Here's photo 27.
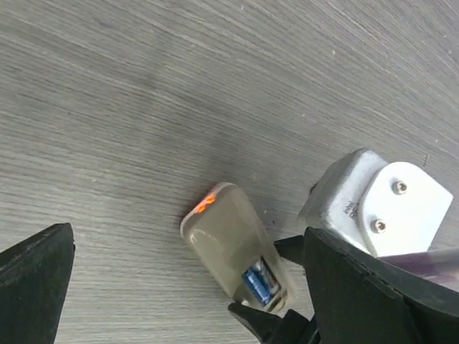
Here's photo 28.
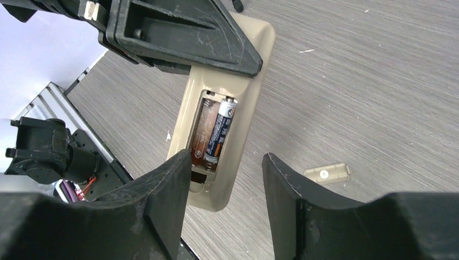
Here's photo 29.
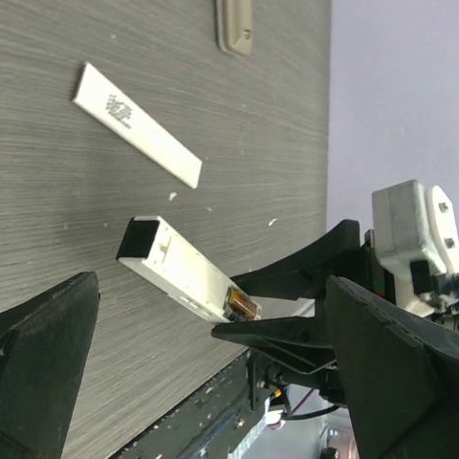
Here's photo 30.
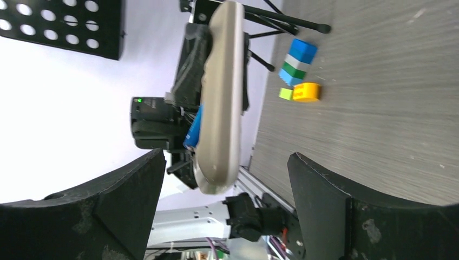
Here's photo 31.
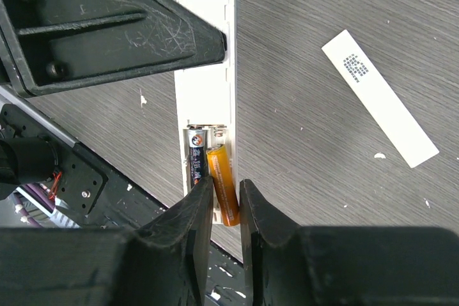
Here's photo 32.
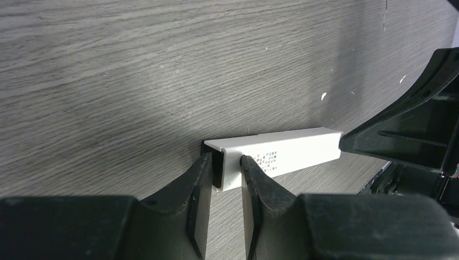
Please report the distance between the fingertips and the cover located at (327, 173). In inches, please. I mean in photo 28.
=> Distance is 9.1 inches.
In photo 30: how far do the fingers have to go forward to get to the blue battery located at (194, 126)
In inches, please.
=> Approx. 0.8 inches.
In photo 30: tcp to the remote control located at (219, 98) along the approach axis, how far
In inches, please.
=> Approx. 0.6 inches.
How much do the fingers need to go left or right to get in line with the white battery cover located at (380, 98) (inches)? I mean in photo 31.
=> Estimate: 6.0 inches right.
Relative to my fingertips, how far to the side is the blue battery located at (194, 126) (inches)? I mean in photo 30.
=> 0.8 inches left to line up with the blue battery located at (194, 126).
